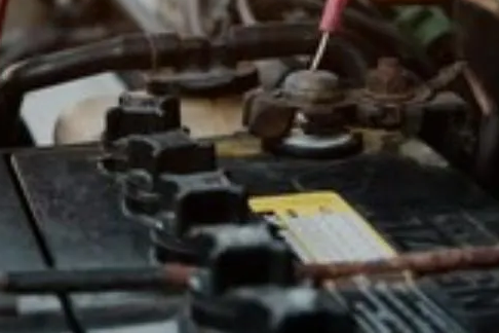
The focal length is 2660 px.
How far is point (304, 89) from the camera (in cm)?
118.7
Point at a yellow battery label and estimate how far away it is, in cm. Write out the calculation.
Location: (321, 227)
Edges: (250, 200), (395, 255)
Size in pixels = √((395 - 250)² + (255 - 200)²) = 155 px
Real size ≈ 6.3 cm
Distance from the camera = focal length × real size / size in pixels = 2660 × 6.3 / 155 = 108.1 cm
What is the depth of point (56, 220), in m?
1.085
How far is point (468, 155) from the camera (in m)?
1.201
